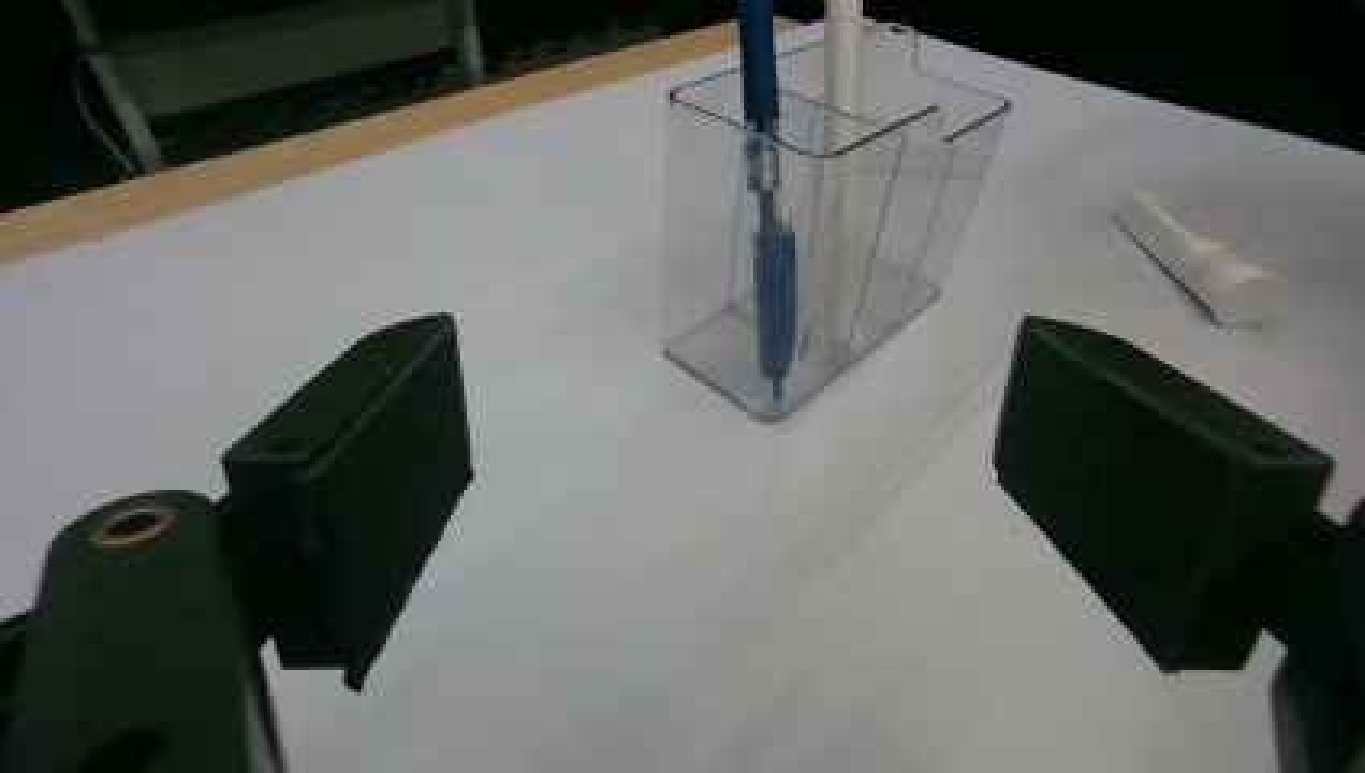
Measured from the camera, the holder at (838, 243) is 0.21m away.
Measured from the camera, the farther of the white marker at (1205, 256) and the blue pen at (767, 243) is the white marker.
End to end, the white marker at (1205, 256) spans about 0.09m.
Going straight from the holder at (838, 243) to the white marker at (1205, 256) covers 0.21m.
